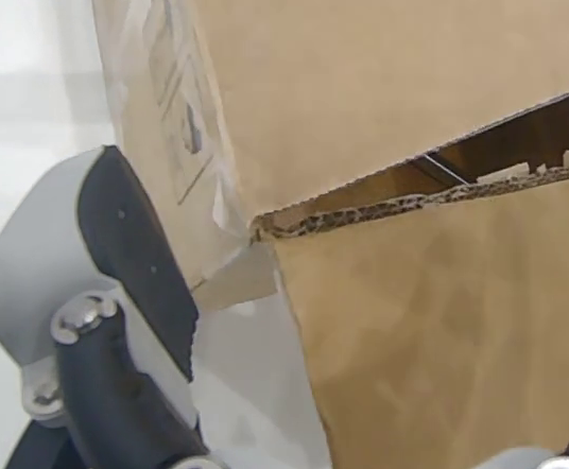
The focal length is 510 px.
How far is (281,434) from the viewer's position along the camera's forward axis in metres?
0.28

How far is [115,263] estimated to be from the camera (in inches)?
3.92

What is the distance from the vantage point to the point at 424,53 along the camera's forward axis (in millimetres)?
114

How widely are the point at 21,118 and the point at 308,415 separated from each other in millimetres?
217

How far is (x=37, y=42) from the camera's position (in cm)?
29.2

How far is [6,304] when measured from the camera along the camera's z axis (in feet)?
0.31

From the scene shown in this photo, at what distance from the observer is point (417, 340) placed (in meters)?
0.14

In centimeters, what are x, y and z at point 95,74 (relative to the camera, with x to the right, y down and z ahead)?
(-10.7, -9.1, 29.9)

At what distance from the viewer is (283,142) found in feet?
0.43

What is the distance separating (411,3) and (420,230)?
2.71 inches

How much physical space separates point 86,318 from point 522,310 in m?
0.13

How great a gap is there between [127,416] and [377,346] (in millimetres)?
74

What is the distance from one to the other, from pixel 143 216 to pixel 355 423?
0.229 feet

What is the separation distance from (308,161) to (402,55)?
0.04m

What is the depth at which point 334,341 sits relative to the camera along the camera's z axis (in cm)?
13.4

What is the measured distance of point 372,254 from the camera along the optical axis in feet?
0.48

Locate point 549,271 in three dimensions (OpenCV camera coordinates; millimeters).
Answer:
(91, 14, 167)

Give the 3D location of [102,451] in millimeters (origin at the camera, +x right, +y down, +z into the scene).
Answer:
(-24, 29, 78)
